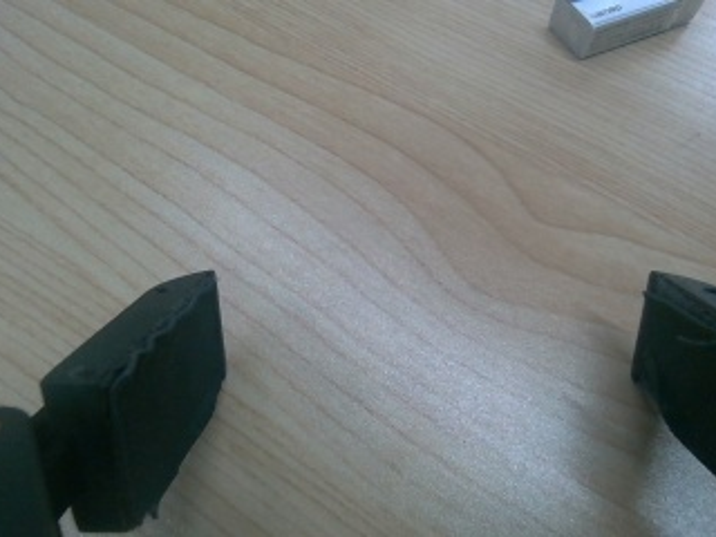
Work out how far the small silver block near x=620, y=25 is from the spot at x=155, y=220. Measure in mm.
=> 137 mm
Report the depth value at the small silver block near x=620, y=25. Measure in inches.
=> 5.3 in
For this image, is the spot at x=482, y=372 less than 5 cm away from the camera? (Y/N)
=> N
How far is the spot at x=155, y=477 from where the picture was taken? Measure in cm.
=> 6.8 cm
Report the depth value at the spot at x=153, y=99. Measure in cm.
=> 14.1 cm
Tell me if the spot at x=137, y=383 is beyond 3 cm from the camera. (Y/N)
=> Y
